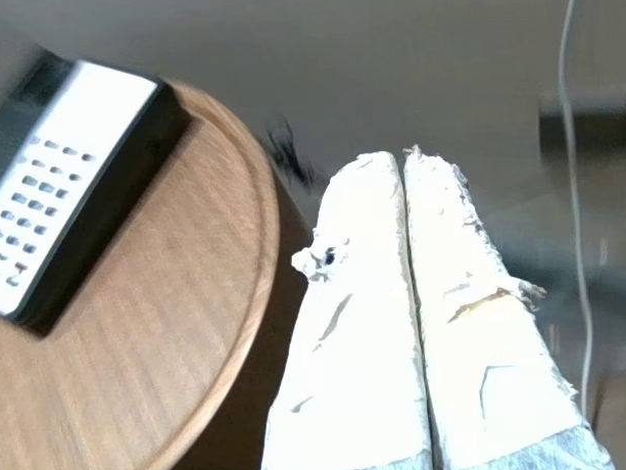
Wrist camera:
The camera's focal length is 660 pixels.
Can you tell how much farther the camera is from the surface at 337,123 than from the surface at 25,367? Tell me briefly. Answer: 26.6 cm.
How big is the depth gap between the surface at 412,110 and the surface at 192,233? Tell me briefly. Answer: By about 21.2 cm.
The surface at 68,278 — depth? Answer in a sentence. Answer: It's 48.2 cm away.
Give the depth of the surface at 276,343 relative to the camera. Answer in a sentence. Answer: The depth is 44.7 cm.
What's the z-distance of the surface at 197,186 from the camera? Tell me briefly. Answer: 50.8 cm, roughly.
